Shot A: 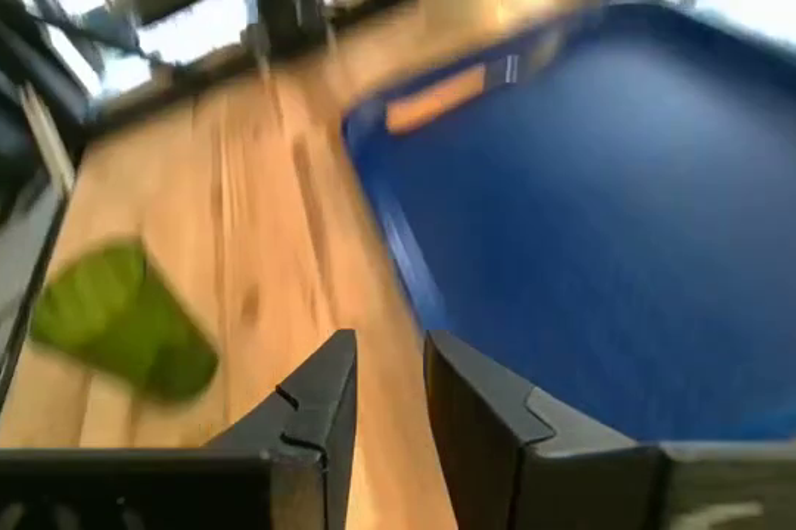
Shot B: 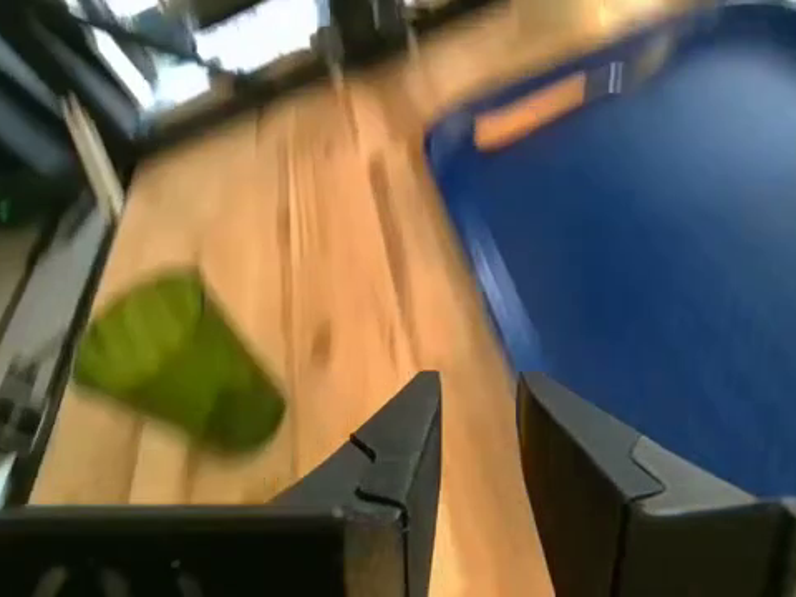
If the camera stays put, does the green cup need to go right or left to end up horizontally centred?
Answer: Right
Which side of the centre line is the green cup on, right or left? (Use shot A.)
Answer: Left
